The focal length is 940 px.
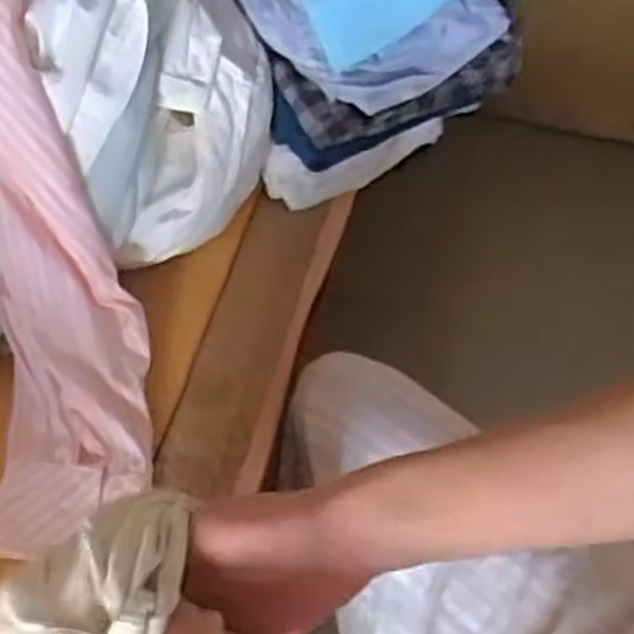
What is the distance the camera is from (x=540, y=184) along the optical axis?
1.407 metres

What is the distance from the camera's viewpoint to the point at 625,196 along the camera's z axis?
139.5 centimetres

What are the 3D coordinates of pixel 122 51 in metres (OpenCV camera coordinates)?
(-0.134, -0.182, 0.637)

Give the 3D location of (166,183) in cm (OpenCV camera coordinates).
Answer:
(-11.4, -10.0, 69.7)

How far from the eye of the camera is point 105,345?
2.139 ft

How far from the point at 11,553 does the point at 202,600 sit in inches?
9.56

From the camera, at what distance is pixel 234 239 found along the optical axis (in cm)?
74.3

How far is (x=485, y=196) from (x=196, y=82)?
813mm

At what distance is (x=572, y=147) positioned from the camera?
1403 mm

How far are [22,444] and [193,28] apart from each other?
0.316 meters

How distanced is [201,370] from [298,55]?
0.241 m

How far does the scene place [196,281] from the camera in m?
0.727

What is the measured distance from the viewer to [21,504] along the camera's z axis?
60.8 cm

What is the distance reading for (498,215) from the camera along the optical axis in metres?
1.431

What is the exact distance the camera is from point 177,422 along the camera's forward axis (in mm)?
646

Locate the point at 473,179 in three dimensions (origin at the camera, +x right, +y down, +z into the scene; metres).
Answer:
(0.220, -0.199, 1.400)

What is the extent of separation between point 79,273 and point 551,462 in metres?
0.371

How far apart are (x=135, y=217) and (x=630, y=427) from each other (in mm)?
388
